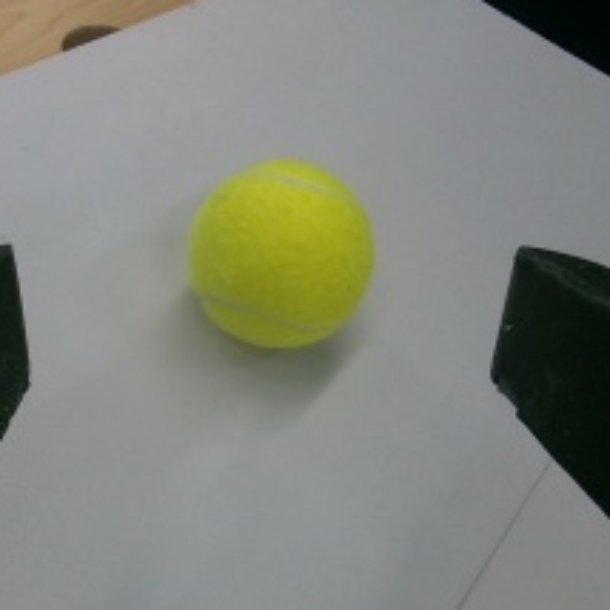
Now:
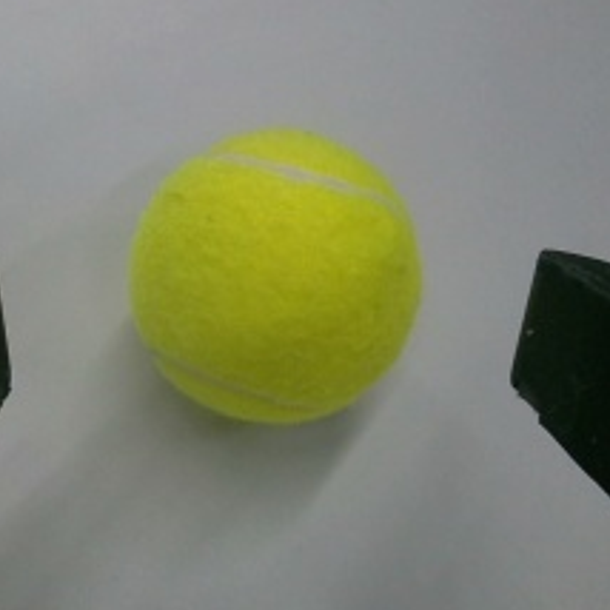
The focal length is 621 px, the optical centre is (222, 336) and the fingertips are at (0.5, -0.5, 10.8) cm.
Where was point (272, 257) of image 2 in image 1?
[280, 226]
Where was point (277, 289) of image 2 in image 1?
[283, 244]
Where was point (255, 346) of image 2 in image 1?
[269, 280]
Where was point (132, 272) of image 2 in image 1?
[192, 246]
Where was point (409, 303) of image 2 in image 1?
[364, 260]
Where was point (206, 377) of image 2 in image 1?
[238, 305]
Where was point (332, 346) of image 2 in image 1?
[316, 280]
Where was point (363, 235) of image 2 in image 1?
[333, 215]
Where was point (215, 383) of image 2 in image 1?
[244, 309]
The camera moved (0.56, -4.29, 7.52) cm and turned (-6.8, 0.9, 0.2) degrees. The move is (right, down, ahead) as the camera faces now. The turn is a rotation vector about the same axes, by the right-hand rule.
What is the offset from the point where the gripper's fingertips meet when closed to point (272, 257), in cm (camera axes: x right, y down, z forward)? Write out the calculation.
Match in image 1: (280, 226)
Lens distortion: small
Without the rotation = (280, 226) rotated by (6.8, -0.9, -0.2) degrees = (271, 148)
Disparity in y = 148 − 257 = -109 px
Pixels from centre = 148 − 336 = -188 px
Depth = (focal length × move down − pixels from centre × move ahead) ÷ disparity = (621 × (-4.29) − (-188) × 7.52) ÷ (-109) = (-2664.09 − (-1413.76)) ÷ (-109) = -1250.33 ÷ (-109) = 11.5 cm
Right of the camera = (x − centre x) × depth ÷ focal length = (272 − 222) × 11.5 ÷ 621 = 0.9 cm
Down from the camera = (y − centre y) × depth ÷ focal length = (257 − 336) × 11.5 ÷ 621 = -1.5 cm
Offset = (right, down, depth) − fingertips = (0.9, -1.5, 11.5) − (0.5, -0.5, 10.8) = (0.4, -1.0, 0.7) cm
Between the fingers? maybe
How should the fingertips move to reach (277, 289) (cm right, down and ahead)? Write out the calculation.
Match in image 1: (283, 244)
Lens distortion: small
Without the rotation = (283, 244) rotated by (6.8, -0.9, -0.2) degrees = (274, 167)
Disparity in y = 167 − 289 = -122 px
Pixels from centre = 167 − 336 = -169 px
Depth = (focal length × move down − pixels from centre × move ahead) ÷ disparity = (621 × (-4.29) − (-169) × 7.52) ÷ (-122) = (-2664.09 − (-1270.88)) ÷ (-122) = -1393.21 ÷ (-122) = 11.4 cm
Right of the camera = (x − centre x) × depth ÷ focal length = (277 − 222) × 11.4 ÷ 621 = 1.0 cm
Down from the camera = (y − centre y) × depth ÷ focal length = (289 − 336) × 11.4 ÷ 621 = -0.9 cm
Offset = (right, down, depth) − fingertips = (1.0, -0.9, 11.4) − (0.5, -0.5, 10.8) = (0.5, -0.4, 0.6) cm
Between the fingers? maybe
